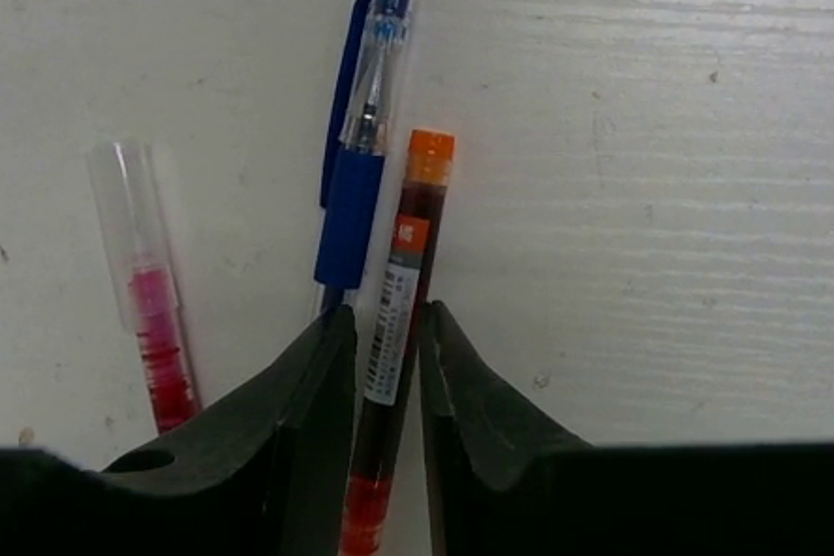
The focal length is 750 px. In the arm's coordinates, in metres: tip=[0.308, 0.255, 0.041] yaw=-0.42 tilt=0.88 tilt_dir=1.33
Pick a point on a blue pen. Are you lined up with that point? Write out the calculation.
Blue pen: at (357, 132)
Going straight down, the gripper lands at: (394, 313)
Offset right in the image ≈ -0.007 m
Offset up in the image ≈ 0.037 m
Image right, in the arm's axes = (cos(yaw), sin(yaw)) = (cos(-0.42), sin(-0.42)) = (0.913, -0.408)
Image up, in the arm's axes = (-sin(yaw), cos(yaw)) = (0.408, 0.913)
Move = offset right · image right + offset up · image up = -0.007 · (0.913, -0.408) + 0.037 · (0.408, 0.913) = (0.009, 0.037) m
Target = tip + move = (0.308, 0.255) + (0.009, 0.037) = (0.317, 0.292) m
Length of the move = √(0.009² + 0.037²) = 0.038 m
Lined up (within 0.02 m)? 0.038 ≥ 0.02, so no
